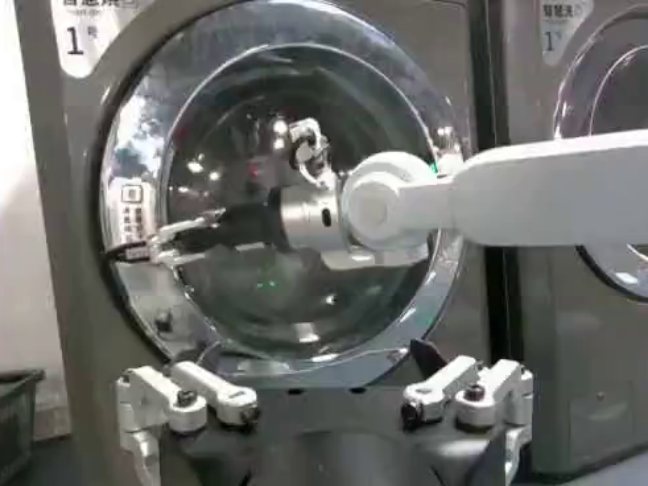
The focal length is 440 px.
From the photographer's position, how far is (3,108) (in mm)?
1166

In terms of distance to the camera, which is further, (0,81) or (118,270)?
(0,81)

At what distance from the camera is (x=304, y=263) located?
2.104 ft

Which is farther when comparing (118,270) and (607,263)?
(607,263)

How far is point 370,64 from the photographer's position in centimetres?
63.1

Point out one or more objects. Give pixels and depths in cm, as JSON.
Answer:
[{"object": "door", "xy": [261, 304], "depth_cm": 62.0}]

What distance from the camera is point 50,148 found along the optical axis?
0.508m

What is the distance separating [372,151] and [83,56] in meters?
0.412

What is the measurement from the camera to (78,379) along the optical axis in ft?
1.737

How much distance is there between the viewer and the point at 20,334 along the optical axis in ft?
3.972

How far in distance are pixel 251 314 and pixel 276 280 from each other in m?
0.060

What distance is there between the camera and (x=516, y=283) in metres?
0.813

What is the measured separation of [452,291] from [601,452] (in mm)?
509

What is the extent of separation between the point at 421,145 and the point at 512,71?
0.847 ft

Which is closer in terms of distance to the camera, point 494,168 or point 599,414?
point 494,168

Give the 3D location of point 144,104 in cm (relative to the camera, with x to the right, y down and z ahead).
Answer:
(-21.8, -16.7, 51.3)

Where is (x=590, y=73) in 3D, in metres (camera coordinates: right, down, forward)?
(0.491, -0.314, 0.833)

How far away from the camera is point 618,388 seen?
2.968 ft
